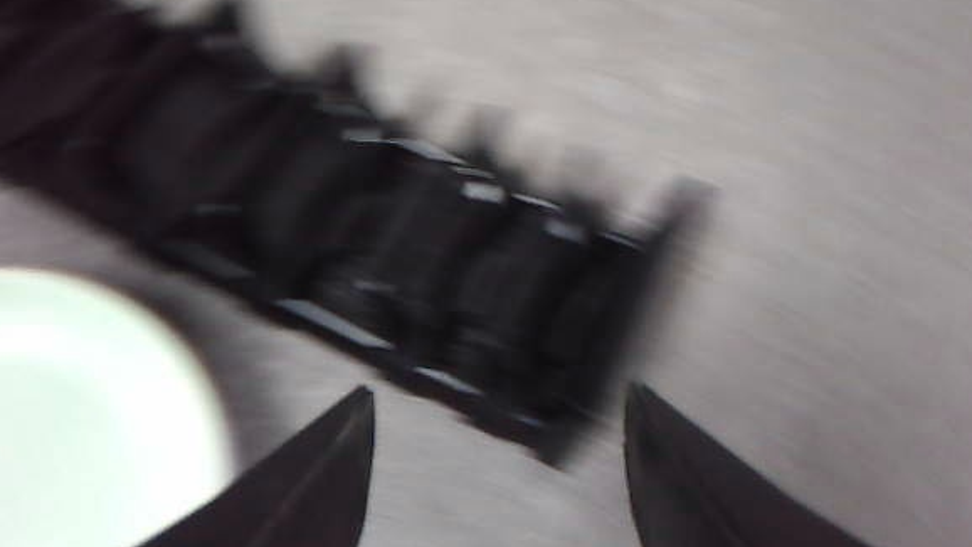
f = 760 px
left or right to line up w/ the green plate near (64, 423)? left
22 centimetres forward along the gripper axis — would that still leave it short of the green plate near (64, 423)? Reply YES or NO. NO
